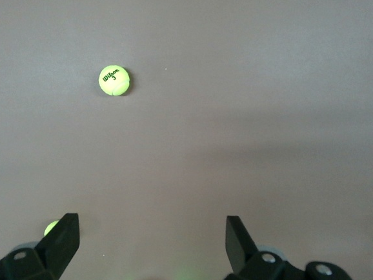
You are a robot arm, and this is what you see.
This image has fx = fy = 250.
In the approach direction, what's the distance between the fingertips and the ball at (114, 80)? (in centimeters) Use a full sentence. Along where the gripper points, the separation between its tips and the ball at (114, 80) is 40.0 cm.
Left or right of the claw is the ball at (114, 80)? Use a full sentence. To line up with the ball at (114, 80), the gripper must shift left.
